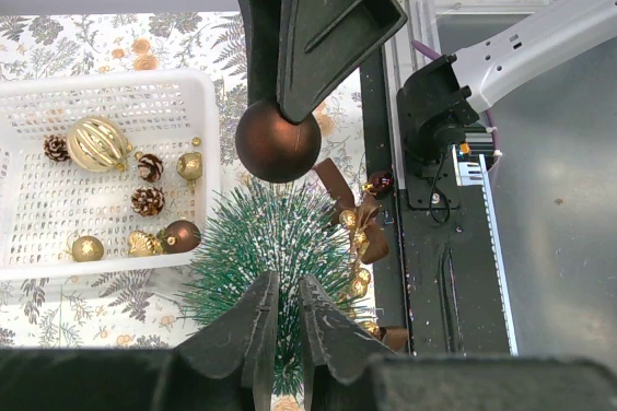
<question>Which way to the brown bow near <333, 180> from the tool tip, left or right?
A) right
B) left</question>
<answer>A) right</answer>
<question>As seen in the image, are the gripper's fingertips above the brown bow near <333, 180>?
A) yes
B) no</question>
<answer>B) no</answer>
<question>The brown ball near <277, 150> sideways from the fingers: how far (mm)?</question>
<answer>6 mm left</answer>
